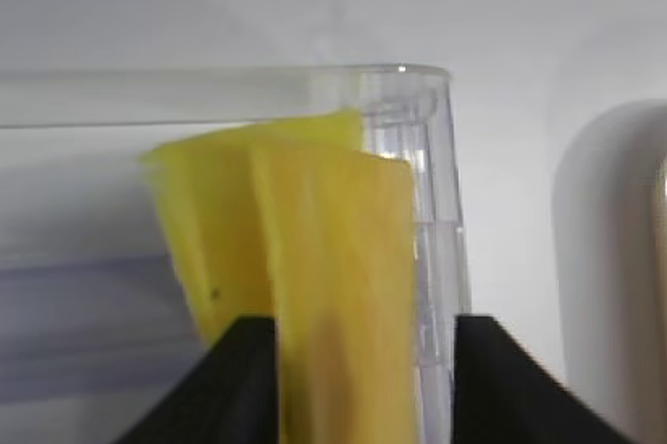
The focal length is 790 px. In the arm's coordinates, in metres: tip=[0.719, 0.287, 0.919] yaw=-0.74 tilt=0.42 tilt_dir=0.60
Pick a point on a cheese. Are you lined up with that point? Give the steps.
Cheese: pixel (312, 326)
Where the gripper would land: (358, 359)
Gap right in the image ≈ -0.008 m
Gap up in the image ≈ 0.006 m
Image right, in the arm's axes = (cos(yaw), sin(yaw)) = (cos(-0.74), sin(-0.74)) = (0.738, -0.674)
Image up, in the arm's axes = (-sin(yaw), cos(yaw)) = (0.674, 0.738)
Move = gap right × image right + gap up × image up = -0.008 × (0.738, -0.674) + 0.006 × (0.674, 0.738) = (-0.002, 0.010) m
Target = tip + move = (0.719, 0.287) + (-0.002, 0.010) = (0.717, 0.297) m
Length of the move = √((-0.002)² + 0.010²) = 0.010 m
Lined up (within 0.02 m)? 0.010 < 0.02, so yes
